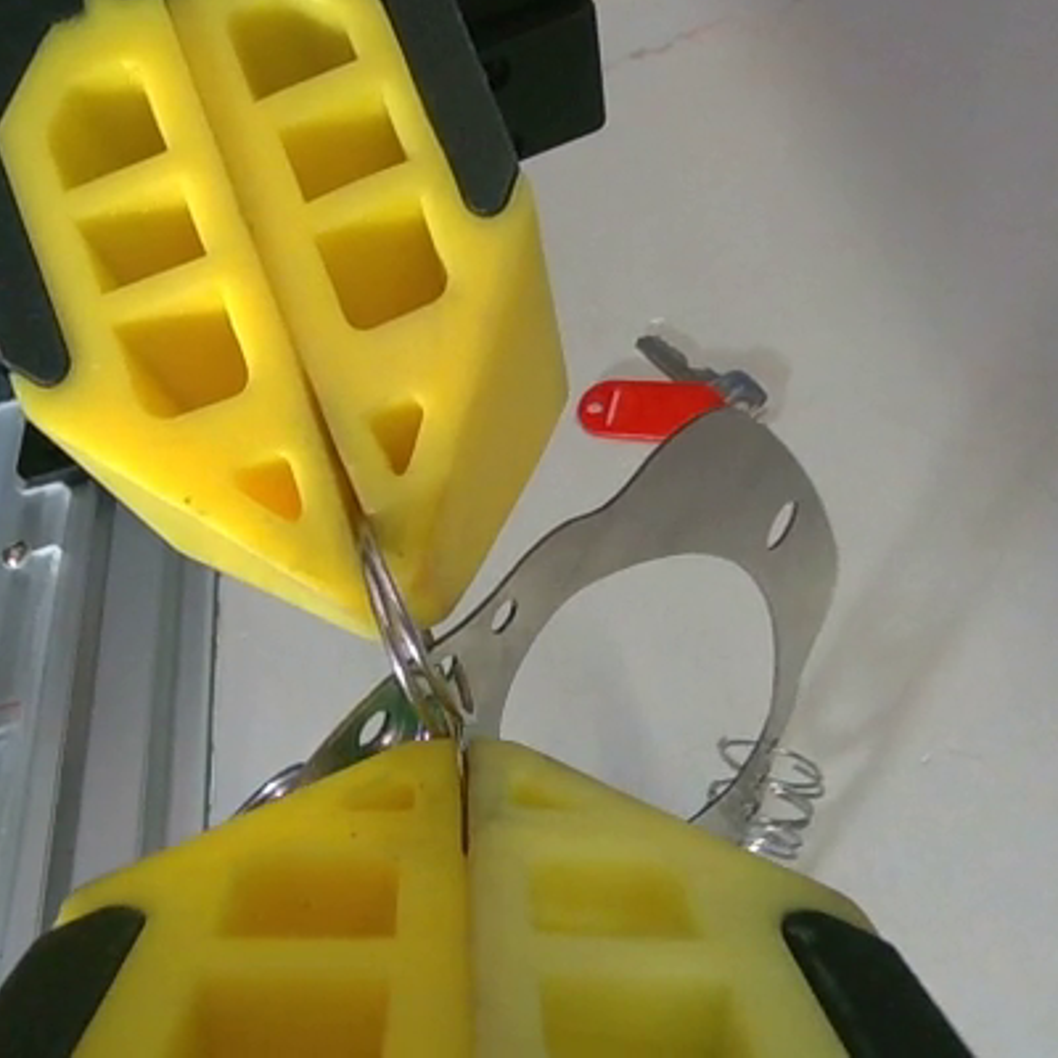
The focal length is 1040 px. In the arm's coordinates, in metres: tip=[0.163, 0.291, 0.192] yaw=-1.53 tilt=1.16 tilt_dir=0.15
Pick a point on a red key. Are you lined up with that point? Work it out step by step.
Red key: at (622, 408)
Going straight down, the gripper lands: below the picture
Gap right in the picture ≈ 0.010 m
Gap up in the picture ≈ 0.185 m
Picture right, in the arm's axes = (cos(yaw), sin(yaw)) = (cos(-1.53), sin(-1.53)) = (0.041, -0.999)
Picture up, in the arm's axes = (-sin(yaw), cos(yaw)) = (0.999, 0.041)
Move = gap right · picture right + gap up · picture up = 0.010 · (0.041, -0.999) + 0.185 · (0.999, 0.041) = (0.185, -0.002) m
Target = tip + move = (0.163, 0.291) + (0.185, -0.002) = (0.348, 0.289) m
Length of the move = √(0.185² + (-0.002)²) = 0.185 m
Lined up (within 0.02 m)? 0.185 ≥ 0.02, so no
